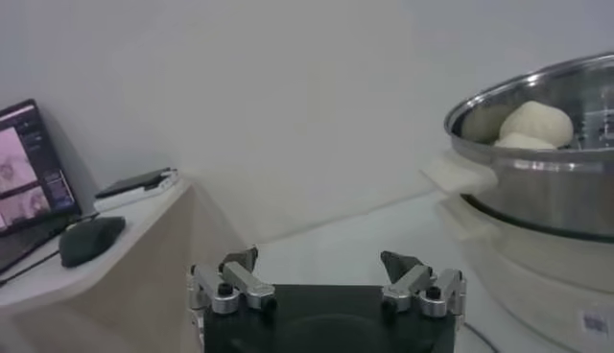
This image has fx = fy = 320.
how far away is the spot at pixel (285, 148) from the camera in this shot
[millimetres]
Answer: 652 millimetres
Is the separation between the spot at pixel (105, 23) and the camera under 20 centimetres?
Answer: No
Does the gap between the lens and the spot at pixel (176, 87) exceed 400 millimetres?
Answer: Yes
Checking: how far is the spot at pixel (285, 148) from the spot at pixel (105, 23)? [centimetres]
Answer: 41.3 centimetres
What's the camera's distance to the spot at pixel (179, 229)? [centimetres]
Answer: 73.0 centimetres
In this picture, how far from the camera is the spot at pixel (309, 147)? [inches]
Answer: 25.5 inches
